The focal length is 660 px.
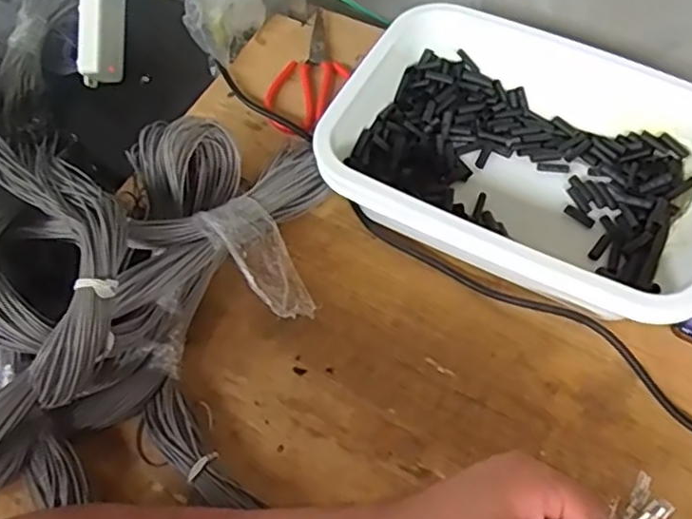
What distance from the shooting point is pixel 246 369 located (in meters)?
0.501

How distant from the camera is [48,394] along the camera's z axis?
1.363 ft

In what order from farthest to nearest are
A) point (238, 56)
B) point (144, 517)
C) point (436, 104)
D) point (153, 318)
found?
point (238, 56), point (436, 104), point (153, 318), point (144, 517)

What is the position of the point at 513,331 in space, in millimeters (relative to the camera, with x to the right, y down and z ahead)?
(127, 54, 508)

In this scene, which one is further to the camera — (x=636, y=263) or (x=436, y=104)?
(x=436, y=104)

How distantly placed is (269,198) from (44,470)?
0.813ft

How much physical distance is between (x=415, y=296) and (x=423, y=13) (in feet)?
0.805

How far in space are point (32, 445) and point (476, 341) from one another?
12.75 inches

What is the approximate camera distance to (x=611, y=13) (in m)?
0.610

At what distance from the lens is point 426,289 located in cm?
52.9

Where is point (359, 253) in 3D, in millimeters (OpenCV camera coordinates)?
(11, -5, 545)

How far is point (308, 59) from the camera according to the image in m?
0.646

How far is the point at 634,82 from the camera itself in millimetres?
549

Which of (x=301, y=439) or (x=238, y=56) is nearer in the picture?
(x=301, y=439)

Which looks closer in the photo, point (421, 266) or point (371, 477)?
point (371, 477)

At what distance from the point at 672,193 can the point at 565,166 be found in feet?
0.274

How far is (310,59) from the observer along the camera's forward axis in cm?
64.6

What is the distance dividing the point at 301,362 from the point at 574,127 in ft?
1.009

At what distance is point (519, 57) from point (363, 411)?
1.086 feet

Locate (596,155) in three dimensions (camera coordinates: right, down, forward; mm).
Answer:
(210, -88, 560)

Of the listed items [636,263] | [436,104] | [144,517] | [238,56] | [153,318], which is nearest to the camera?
[144,517]

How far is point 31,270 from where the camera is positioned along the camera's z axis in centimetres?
53.8

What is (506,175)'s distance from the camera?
0.558 m
